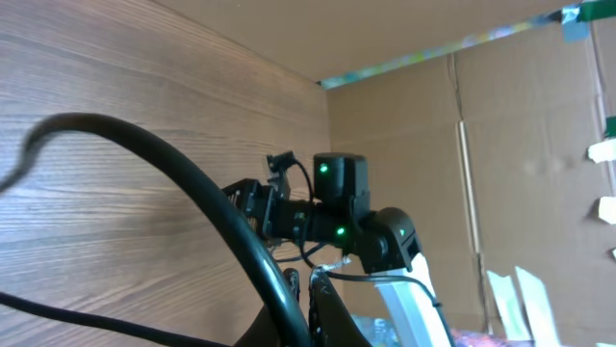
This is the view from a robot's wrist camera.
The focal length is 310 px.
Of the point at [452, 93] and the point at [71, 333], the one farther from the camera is the point at [452, 93].
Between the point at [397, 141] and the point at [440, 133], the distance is 132 mm.
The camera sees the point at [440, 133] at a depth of 946 mm.
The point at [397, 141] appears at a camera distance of 1020 mm.
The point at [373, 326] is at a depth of 1047 mm.
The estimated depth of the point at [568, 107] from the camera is 770 mm.
